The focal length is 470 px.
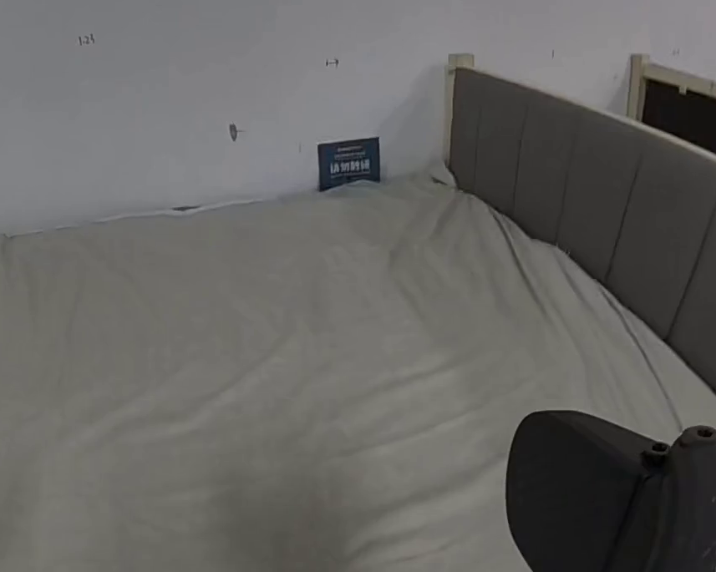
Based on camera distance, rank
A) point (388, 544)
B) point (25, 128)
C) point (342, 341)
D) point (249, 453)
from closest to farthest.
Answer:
point (388, 544)
point (249, 453)
point (342, 341)
point (25, 128)

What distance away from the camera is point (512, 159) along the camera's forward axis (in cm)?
98.8

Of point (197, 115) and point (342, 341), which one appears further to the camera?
point (197, 115)

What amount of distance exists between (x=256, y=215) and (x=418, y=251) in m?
0.401

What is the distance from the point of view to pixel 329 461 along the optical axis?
1.841 feet

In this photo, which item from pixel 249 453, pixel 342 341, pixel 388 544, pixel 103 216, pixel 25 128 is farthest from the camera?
pixel 103 216

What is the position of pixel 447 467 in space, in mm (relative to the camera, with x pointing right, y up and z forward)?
(114, -221, 560)

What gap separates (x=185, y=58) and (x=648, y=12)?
5.419ft

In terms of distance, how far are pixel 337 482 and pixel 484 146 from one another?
84.0 centimetres

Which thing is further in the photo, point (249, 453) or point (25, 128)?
point (25, 128)

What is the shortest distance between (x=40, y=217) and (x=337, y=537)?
109.5cm

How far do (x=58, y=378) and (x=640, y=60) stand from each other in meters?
1.876

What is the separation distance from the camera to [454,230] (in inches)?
39.98

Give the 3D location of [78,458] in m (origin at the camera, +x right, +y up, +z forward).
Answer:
(-0.335, -0.236, 0.511)

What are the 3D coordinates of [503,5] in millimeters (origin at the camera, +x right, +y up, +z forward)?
(465, 778, 1193)

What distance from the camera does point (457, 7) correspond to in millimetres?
1153

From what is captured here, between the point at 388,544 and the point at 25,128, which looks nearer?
the point at 388,544

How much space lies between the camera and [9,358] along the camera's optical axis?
62.8 centimetres

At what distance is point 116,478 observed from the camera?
50.0 cm

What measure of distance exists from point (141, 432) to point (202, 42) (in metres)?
0.889

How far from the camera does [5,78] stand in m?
0.840

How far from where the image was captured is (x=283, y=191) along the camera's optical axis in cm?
126.2

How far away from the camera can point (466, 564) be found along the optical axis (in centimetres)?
46.0
